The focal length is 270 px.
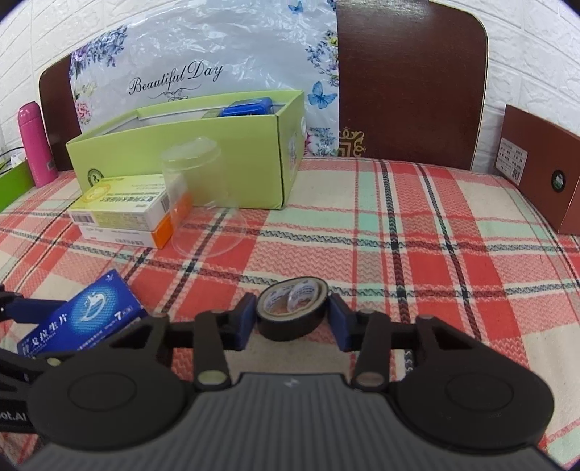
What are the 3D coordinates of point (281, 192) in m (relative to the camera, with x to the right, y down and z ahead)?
(-0.008, -0.037, 0.238)

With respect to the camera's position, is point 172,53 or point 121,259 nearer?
point 121,259

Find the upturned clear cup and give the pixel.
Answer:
(198, 188)

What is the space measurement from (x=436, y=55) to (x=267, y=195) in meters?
0.29

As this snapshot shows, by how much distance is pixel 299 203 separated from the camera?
25.7cm

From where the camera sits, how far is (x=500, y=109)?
285mm

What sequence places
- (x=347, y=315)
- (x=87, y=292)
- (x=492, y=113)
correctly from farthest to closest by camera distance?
1. (x=492, y=113)
2. (x=87, y=292)
3. (x=347, y=315)

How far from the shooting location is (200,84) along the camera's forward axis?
32.8 cm

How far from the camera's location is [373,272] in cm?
18.7

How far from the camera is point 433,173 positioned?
29.7 centimetres

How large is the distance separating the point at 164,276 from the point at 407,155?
13.34 inches

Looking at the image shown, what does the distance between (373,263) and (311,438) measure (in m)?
0.17

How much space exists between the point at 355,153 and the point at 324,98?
89 mm

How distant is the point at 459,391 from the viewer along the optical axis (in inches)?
1.75

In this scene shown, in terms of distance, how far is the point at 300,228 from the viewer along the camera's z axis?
0.749ft

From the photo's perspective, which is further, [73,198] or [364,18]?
[73,198]

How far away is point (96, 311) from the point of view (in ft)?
0.44

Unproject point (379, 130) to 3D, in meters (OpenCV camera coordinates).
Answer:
(0.121, -0.142, 0.334)
